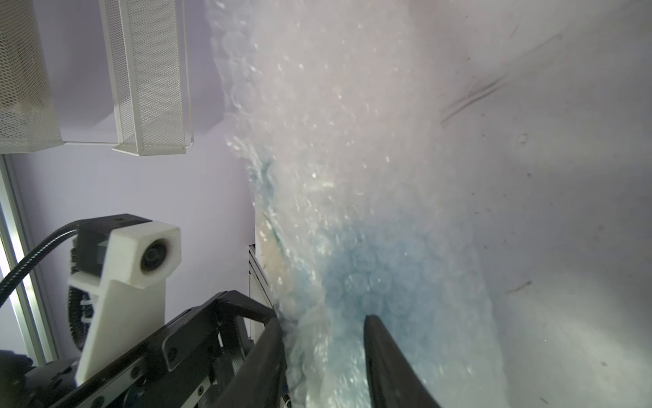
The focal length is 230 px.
depth at pixel x=155, y=63 (m):
0.32
camera depth of pixel x=288, y=359 (m):
0.09
viewer distance to pixel x=205, y=358 (m):
0.18
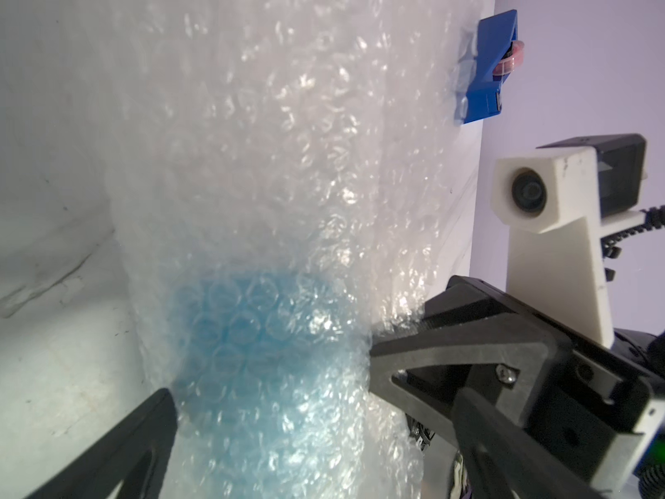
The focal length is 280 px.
depth at pixel x=8, y=164 (m):
0.09
camera depth of pixel x=335, y=356 (m):
0.10
viewer distance to pixel x=464, y=240 (m):
0.56
